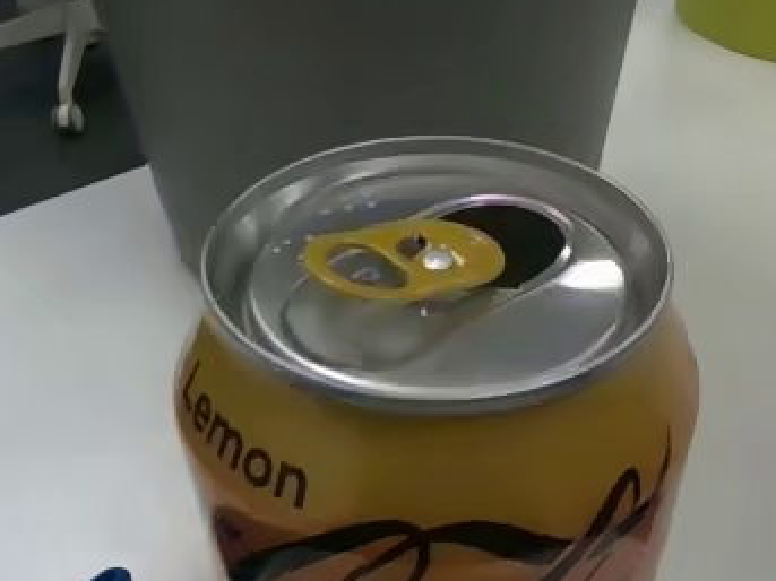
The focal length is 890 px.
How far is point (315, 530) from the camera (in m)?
0.094
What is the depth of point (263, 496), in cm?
9.5
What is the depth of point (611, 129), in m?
0.411
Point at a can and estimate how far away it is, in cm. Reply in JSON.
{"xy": [437, 462], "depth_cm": 9.0}
